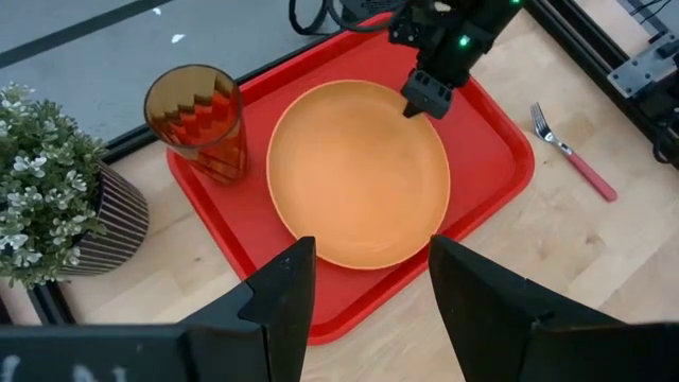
Q1. i need to know: does the plate at 359,174 go farther from the camera or closer to the camera when it's moved to the potted plant? Format: JSON
A1. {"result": "closer"}

Q2. If the amber cup were picked up and set down at the potted plant, which way would it have moved across the image: left or right? Format: JSON
A2. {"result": "left"}

Q3. The plate at 359,174 is where the amber cup has to end up. Which way does it move, left or right? Format: JSON
A3. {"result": "right"}

Q4. With respect to the image's vertical axis, is the amber cup displaced down or up from the potted plant? Format: JSON
A4. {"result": "up"}

Q5. Considering only the image's vertical axis, to reach the amber cup, which way does the plate at 359,174 need to move? Format: JSON
A5. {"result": "up"}

